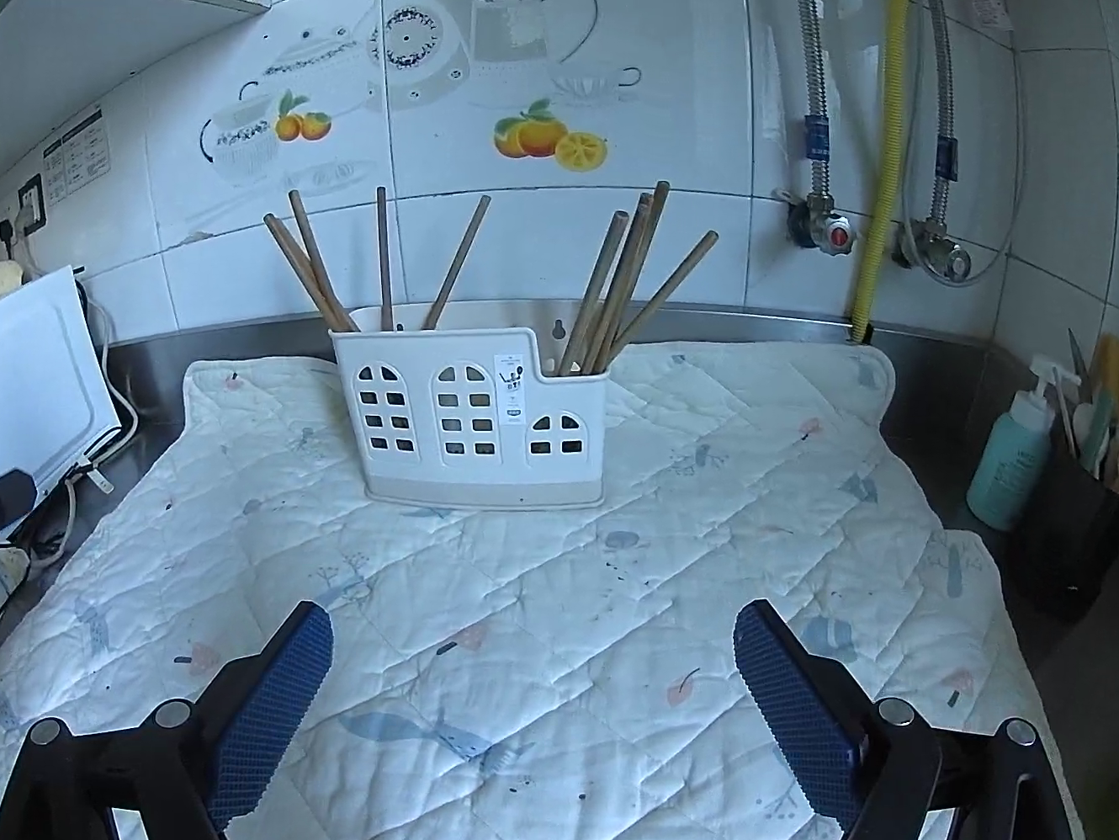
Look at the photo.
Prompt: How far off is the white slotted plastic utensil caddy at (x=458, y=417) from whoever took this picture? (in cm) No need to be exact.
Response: It's 36 cm away.

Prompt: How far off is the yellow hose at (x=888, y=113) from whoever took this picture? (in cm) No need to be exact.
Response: It's 29 cm away.

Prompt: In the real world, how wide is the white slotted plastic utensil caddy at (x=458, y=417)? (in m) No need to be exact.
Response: My estimate is 0.19 m.

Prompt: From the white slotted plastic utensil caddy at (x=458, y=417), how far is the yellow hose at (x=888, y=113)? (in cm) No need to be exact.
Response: 45 cm

